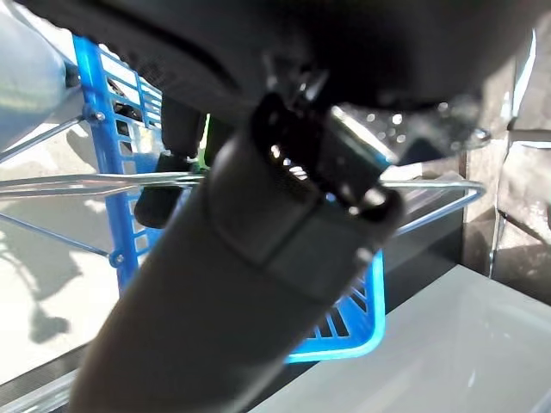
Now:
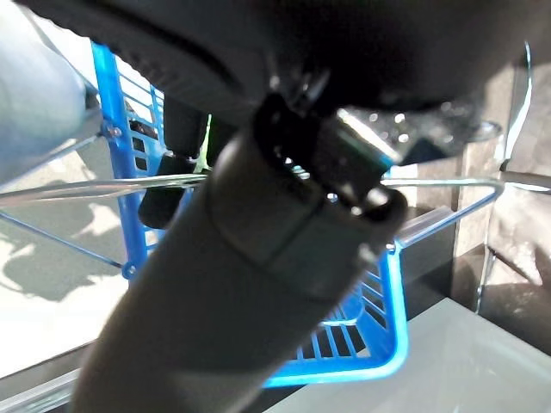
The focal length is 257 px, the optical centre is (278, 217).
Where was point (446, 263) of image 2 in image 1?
[455, 230]
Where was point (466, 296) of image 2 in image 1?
[478, 262]
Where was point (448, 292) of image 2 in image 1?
[459, 259]
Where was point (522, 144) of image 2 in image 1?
[529, 98]
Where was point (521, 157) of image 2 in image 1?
[529, 113]
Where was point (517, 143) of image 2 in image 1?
[525, 98]
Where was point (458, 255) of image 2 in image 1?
[468, 221]
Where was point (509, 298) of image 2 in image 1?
[522, 260]
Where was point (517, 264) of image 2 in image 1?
[530, 225]
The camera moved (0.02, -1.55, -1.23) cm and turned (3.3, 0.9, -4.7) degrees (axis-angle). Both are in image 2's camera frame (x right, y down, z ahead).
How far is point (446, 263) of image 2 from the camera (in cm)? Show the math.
Match in image 1: (455, 230)
Lens distortion: small
Corrected for the turn = (455, 230) rotated by (-3.3, -0.9, 4.7) degrees = (448, 259)
Disparity in y = 259 - 263 = -4 px, too small to triangulate
Depth ≈ 77.9 cm
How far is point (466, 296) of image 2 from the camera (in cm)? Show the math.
Match in image 1: (478, 262)
Lens distortion: small
Corrected for the turn = (478, 262) rotated by (-3.3, -0.9, 4.7) degrees = (469, 293)
Disparity in x = 469 - 466 = 3 px, too small to triangulate
Depth ≈ 89.4 cm
